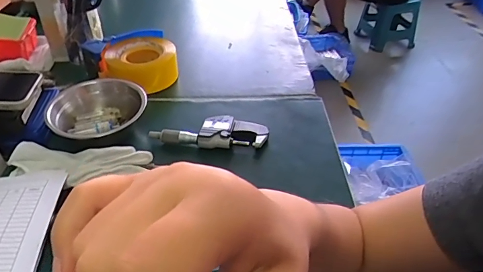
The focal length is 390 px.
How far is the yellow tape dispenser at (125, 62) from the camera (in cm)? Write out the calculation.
Edge pixels: (85, 61), (177, 61)
Actual size: about 15.8 cm
Size in the image = 177 - 85 = 92 px
Distance = focal length * actual size / size in the image = 390 * 15.8 / 92 = 67.0 cm
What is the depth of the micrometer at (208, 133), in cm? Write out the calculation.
Edge pixels: (149, 132), (269, 131)
Actual size: about 16.8 cm
Size in the image = sqrt((269 - 149)^2 + (132 - 131)^2) = 120 px
Distance = focal length * actual size / size in the image = 390 * 16.8 / 120 = 54.6 cm
